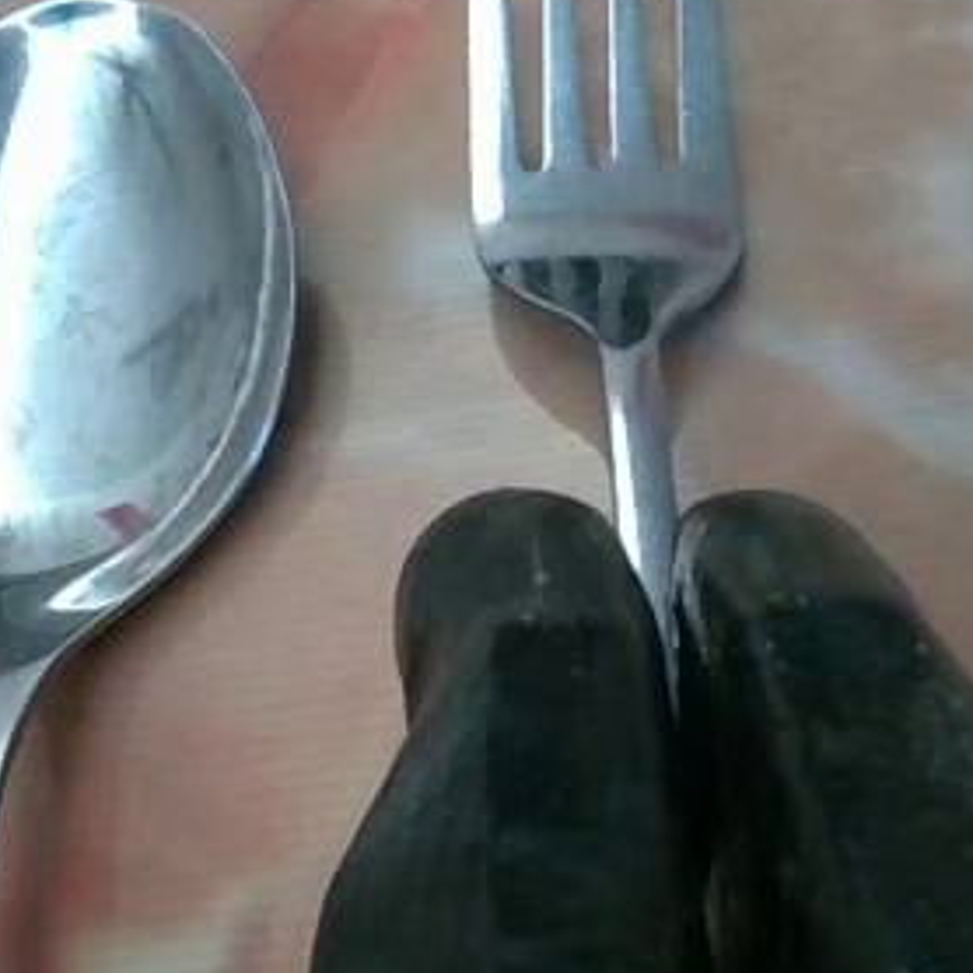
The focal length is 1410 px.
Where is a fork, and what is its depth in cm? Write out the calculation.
Position in the image: (621, 246)
Edge pixels: (473, 224), (735, 202)
Apparent span = √((735 - 473)² + (224 - 202)²) = 263 px
Actual span ≈ 2.3 cm
Distance = focal length · actual span / apparent span = 1410 · 2.3 / 263 = 12.3 cm
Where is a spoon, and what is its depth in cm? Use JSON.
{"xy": [71, 320], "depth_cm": 12.6}
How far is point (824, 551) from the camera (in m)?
0.089
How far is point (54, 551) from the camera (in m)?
0.113
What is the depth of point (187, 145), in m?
0.136
